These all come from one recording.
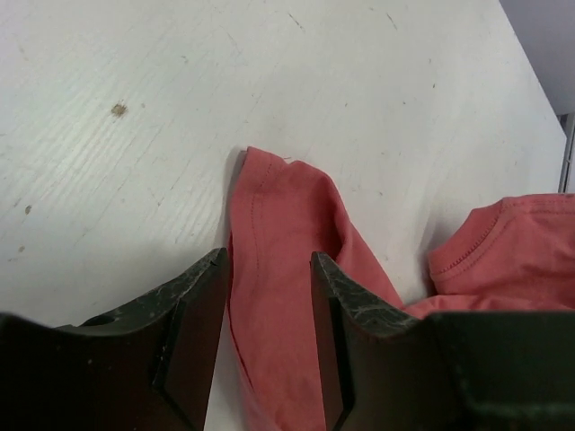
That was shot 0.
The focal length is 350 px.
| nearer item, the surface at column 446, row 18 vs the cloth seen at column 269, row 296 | The cloth seen at column 269, row 296 |
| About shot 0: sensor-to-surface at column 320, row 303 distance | 4.1 inches |
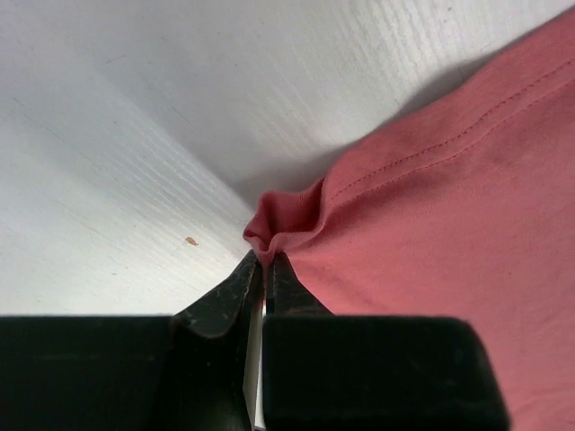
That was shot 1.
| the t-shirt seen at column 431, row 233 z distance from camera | 6.4 inches |
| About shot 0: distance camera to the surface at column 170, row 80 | 6.7 inches |
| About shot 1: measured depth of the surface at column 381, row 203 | 5.8 inches |
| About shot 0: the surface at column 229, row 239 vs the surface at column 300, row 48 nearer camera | The surface at column 229, row 239 |
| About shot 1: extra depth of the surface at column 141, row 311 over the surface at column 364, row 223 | 2.7 inches |
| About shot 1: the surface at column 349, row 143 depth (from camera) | 5.2 inches |
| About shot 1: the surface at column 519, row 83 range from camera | 4.4 inches |
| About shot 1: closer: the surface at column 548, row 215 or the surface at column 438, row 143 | The surface at column 438, row 143 |
